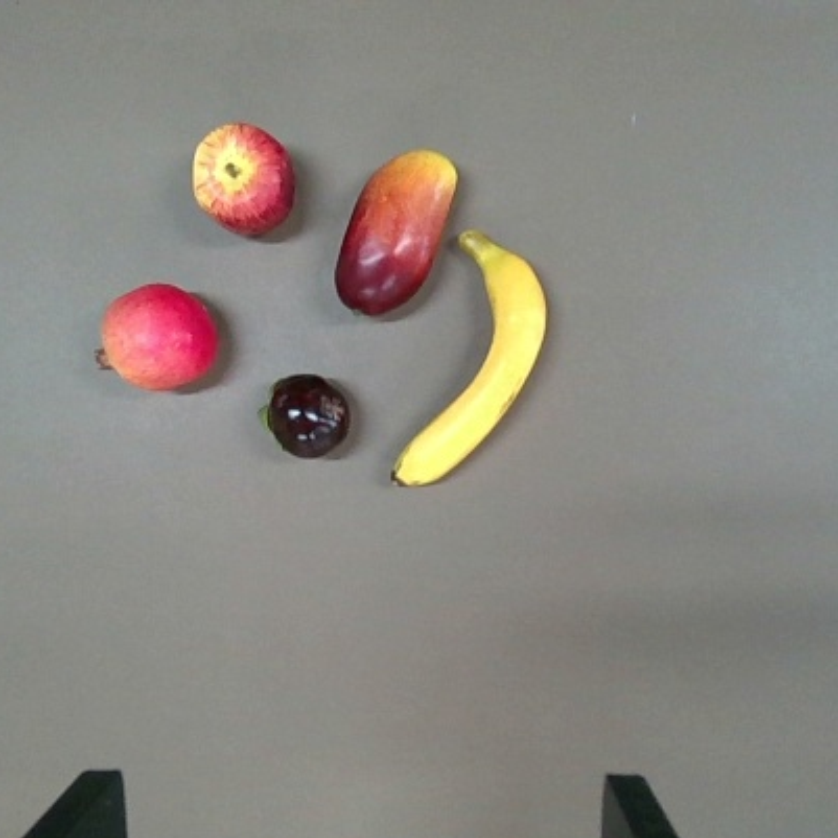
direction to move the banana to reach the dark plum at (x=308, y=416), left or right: left
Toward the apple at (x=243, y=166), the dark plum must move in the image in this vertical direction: up.
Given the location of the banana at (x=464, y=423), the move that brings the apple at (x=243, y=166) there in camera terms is 15.1 centimetres right, 16.9 centimetres down and 3.6 centimetres forward.
